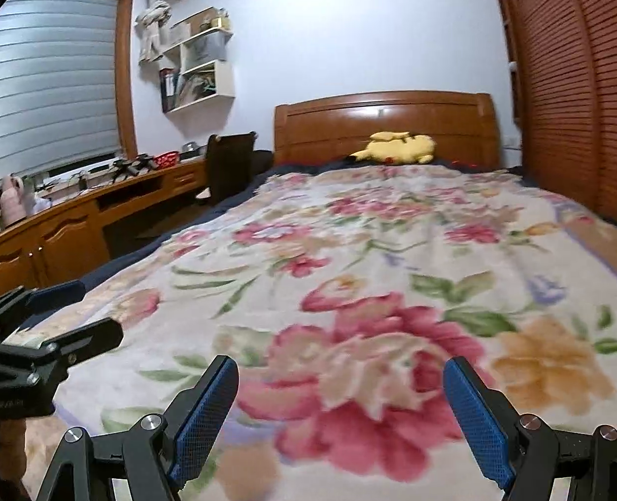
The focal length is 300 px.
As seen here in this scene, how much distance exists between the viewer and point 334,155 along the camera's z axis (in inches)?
71.71

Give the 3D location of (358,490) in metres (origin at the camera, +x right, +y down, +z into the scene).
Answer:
(0.026, 0.140, 0.137)

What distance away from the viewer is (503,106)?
58.50 inches

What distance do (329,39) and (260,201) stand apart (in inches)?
53.37

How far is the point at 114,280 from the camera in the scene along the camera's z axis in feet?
1.86

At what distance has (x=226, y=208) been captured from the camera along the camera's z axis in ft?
3.99

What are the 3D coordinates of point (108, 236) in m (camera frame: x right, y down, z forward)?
(-0.991, -0.094, 1.279)

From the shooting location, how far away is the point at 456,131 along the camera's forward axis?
1.58 m

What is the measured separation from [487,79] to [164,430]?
2137 millimetres

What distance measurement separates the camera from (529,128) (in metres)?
1.16

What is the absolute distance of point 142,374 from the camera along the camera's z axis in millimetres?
271

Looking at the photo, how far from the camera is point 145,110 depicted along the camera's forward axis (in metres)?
1.82

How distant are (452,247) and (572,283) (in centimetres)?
21.8

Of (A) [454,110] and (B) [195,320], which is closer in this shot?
(B) [195,320]

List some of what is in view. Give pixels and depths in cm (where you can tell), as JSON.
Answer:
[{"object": "window blind", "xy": [32, 86]}, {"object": "dark chair", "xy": [232, 163], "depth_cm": 153.8}, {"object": "long wooden desk", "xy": [72, 219]}]

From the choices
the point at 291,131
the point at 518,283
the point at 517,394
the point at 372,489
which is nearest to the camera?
the point at 372,489

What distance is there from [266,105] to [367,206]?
1517 mm

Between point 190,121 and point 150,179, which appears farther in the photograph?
point 190,121
